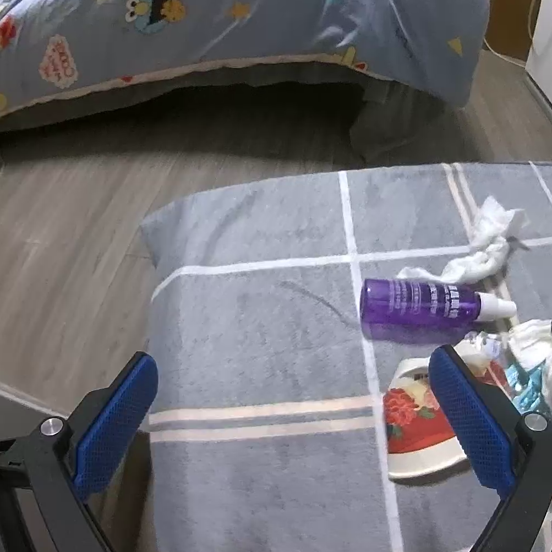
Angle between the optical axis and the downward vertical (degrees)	32°
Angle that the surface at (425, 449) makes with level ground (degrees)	13°
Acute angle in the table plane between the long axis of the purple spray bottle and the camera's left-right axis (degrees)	7°
